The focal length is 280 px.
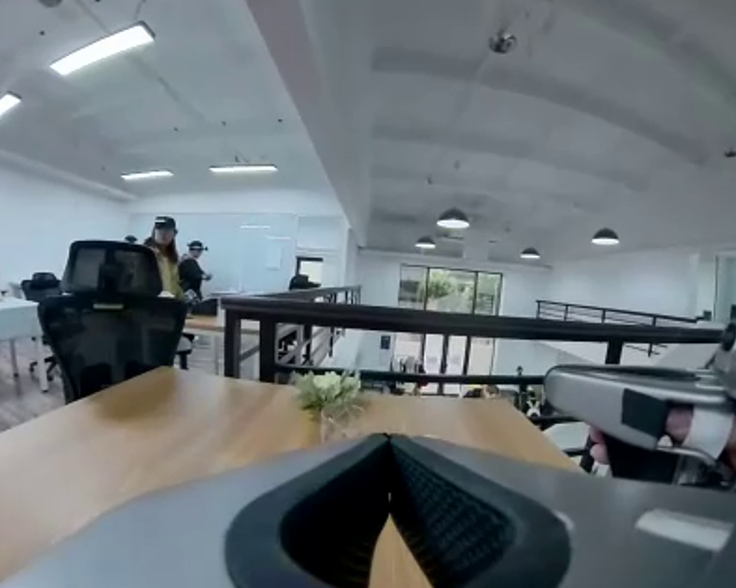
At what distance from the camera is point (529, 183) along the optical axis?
5015mm

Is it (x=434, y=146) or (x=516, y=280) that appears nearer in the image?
(x=434, y=146)

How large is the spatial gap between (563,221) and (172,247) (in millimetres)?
7245

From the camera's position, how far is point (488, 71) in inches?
106.15

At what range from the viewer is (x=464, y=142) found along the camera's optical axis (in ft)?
13.733

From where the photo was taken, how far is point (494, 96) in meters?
3.072

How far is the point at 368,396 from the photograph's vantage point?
824mm

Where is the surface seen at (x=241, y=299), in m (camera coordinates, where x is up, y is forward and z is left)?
(-0.019, 0.958, 0.444)

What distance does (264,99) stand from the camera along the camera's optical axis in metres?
3.601

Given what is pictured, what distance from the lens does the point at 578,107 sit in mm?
2825

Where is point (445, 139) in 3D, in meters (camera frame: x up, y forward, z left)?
(2.567, 4.195, -1.235)

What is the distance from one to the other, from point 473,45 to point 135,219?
272.27 inches

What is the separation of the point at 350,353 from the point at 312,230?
281.7cm

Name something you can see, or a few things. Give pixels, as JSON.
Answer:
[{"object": "black office chair", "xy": [107, 318]}]

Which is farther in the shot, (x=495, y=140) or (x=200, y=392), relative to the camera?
(x=495, y=140)

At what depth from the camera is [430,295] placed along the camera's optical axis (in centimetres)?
685.7

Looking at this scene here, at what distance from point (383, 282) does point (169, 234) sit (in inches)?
208.35
